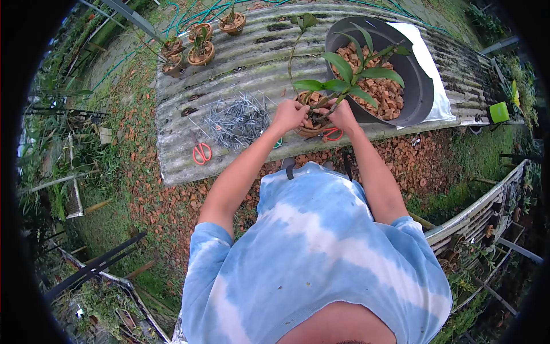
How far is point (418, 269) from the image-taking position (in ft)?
0.57

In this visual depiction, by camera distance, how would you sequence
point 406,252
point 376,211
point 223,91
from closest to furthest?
point 406,252 < point 376,211 < point 223,91

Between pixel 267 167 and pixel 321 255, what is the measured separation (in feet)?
3.96

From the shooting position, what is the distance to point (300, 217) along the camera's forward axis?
0.29 metres

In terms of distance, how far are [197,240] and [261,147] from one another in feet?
0.80

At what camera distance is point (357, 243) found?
8.72 inches

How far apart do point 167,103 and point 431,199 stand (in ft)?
7.55

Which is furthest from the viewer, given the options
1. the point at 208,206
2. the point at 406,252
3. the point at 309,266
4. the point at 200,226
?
the point at 208,206

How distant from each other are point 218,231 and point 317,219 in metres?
0.18

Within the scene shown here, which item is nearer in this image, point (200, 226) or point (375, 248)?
point (375, 248)

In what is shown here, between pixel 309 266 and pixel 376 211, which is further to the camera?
pixel 376 211

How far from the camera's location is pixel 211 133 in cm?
76.5

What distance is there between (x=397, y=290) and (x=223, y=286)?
0.23 m

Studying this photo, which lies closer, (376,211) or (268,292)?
(268,292)

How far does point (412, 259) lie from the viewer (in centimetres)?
19.6

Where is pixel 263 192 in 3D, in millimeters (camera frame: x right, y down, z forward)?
(-68, 53, 557)

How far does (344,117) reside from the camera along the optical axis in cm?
45.6

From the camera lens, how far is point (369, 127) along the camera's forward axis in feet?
2.64

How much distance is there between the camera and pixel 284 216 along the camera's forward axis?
0.992ft

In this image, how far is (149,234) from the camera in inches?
53.60

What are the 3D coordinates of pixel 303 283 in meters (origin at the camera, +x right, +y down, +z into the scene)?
(0.020, 0.120, 0.170)

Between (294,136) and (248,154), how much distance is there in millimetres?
449

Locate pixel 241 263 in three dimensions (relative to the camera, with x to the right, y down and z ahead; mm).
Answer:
(-63, 125, 226)
